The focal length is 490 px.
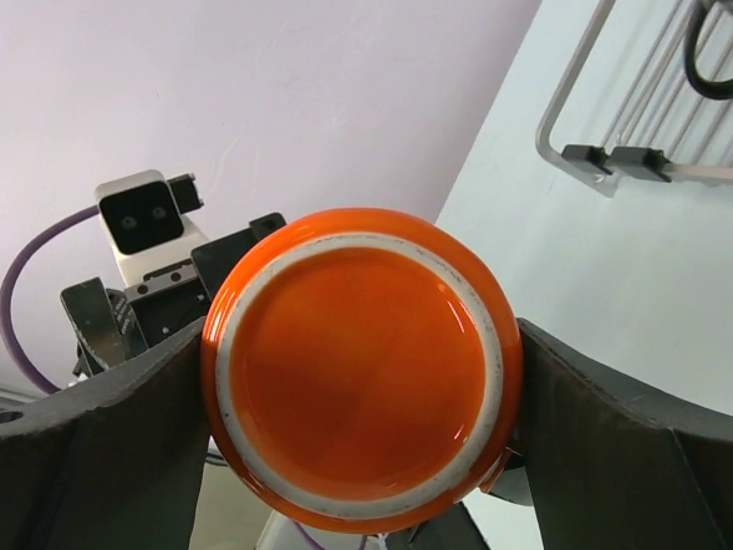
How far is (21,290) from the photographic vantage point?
0.71 m

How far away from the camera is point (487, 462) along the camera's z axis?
0.387 ft

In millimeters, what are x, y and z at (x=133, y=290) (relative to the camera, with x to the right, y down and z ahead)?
(-137, 9, 283)

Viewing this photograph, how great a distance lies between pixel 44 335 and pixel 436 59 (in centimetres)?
74.2

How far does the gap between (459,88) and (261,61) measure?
0.32 m

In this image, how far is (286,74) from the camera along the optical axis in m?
0.72

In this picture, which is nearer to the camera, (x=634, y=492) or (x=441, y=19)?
(x=634, y=492)

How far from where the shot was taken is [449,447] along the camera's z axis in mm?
118

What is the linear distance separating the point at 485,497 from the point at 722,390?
0.22 m

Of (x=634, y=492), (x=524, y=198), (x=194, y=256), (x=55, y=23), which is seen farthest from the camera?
(x=55, y=23)

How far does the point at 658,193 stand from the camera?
0.39 m

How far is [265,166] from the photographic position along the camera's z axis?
753 millimetres

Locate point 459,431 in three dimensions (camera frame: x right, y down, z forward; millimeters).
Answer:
(22, 38, 119)

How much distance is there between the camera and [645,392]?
87 millimetres

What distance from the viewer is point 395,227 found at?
117mm

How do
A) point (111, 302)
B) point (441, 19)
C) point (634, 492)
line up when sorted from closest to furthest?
point (634, 492), point (111, 302), point (441, 19)

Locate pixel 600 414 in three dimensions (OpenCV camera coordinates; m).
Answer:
(0.041, 0.024, 0.085)

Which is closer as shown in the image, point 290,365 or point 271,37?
point 290,365

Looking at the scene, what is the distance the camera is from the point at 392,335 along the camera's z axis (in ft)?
0.39

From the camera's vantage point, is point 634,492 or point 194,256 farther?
point 194,256

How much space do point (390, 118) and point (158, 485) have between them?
2.439 ft

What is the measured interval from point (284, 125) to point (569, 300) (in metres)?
0.50

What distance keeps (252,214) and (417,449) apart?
0.69 meters
